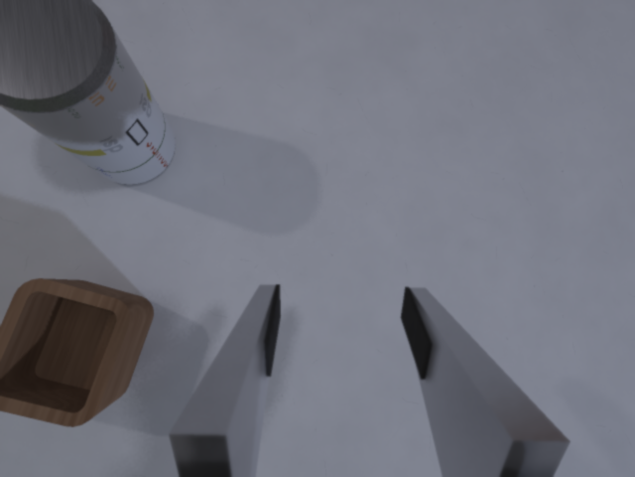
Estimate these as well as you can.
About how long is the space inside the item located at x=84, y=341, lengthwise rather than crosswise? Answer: 0.061 meters
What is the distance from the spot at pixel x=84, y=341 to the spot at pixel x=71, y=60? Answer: 0.185 meters
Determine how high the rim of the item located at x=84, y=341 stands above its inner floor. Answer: 0.040 meters
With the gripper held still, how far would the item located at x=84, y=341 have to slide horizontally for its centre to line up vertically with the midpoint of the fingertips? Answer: 0.156 meters
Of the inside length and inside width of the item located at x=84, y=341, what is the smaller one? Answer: 0.053 meters
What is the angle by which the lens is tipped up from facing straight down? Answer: 11°
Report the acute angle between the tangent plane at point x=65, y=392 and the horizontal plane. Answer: 90°
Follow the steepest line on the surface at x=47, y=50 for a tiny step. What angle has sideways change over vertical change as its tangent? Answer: 90°
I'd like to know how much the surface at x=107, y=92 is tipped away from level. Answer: 90°
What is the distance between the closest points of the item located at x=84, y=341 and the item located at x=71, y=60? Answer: 0.077 meters
